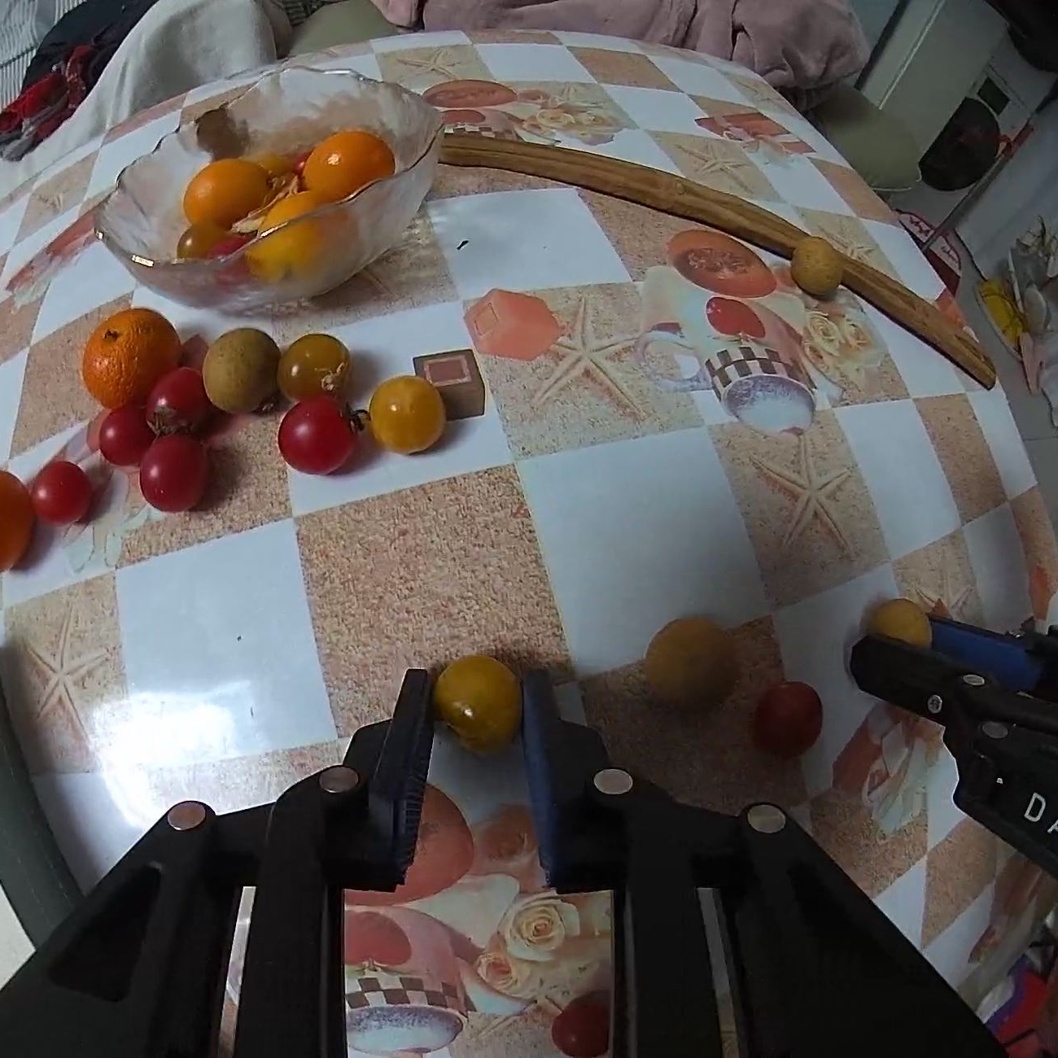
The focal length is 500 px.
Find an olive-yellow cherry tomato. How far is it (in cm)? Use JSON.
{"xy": [407, 413], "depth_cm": 12.7}
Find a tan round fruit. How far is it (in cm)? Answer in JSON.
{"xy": [239, 369], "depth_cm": 12.5}
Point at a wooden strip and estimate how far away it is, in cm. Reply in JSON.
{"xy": [656, 189], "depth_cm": 16.4}
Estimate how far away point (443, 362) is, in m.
0.15
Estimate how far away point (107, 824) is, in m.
0.11
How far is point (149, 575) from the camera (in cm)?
13.1
